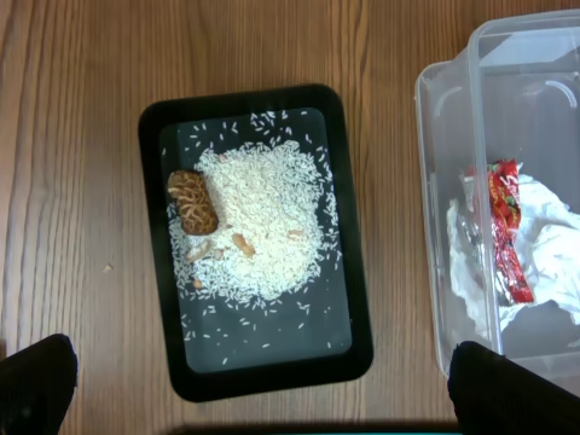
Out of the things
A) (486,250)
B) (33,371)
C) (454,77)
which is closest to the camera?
(33,371)

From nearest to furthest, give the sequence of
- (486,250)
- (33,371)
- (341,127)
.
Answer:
(33,371)
(486,250)
(341,127)

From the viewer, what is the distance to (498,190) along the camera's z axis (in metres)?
0.373

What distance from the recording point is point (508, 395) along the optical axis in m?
0.077

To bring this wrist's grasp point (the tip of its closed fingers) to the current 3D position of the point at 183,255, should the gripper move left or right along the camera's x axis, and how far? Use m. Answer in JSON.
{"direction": "left", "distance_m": 0.098}

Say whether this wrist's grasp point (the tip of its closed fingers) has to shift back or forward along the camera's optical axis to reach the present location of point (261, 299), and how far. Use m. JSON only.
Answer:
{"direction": "forward", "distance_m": 0.294}

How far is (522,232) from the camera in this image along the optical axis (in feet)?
1.297

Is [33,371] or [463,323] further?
[463,323]

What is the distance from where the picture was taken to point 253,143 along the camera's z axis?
38.9 centimetres

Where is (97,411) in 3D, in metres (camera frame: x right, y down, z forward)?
(-0.189, 0.191, 0.371)

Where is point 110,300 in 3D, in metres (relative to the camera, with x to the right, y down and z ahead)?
(-0.176, 0.081, 0.374)

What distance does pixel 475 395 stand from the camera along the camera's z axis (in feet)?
0.288

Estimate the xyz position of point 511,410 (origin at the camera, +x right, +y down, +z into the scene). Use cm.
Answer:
(4.2, 3.6, 7.6)

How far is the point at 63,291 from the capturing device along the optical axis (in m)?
0.369

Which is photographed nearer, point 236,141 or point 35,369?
point 35,369

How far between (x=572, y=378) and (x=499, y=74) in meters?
0.324

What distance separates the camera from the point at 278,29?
0.397m

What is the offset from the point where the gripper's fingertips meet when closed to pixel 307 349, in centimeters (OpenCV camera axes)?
(2.4, 9.9, 30.0)

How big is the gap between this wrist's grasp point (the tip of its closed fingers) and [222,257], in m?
0.295

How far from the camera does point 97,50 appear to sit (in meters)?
0.377

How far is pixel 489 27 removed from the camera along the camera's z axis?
1.034 feet

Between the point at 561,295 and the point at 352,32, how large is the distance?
0.329 meters

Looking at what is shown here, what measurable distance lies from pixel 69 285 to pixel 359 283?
0.287m

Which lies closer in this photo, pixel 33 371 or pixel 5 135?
pixel 33 371

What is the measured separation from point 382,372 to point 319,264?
12.9 cm

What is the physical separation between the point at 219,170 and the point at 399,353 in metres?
0.260

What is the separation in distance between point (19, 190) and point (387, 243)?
1.212 feet
